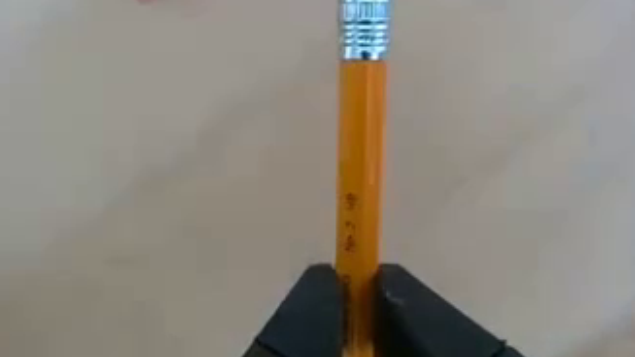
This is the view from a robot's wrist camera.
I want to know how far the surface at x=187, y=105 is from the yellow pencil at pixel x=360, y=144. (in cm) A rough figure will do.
7 cm
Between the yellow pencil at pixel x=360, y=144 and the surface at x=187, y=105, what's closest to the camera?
the yellow pencil at pixel x=360, y=144
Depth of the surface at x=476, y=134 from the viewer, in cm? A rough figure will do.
15 cm
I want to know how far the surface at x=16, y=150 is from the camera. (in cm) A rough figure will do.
15 cm
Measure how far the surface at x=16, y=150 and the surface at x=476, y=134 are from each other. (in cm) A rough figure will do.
11 cm
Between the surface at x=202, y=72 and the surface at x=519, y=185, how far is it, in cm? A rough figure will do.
8 cm
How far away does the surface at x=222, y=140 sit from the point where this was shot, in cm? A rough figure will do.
15 cm
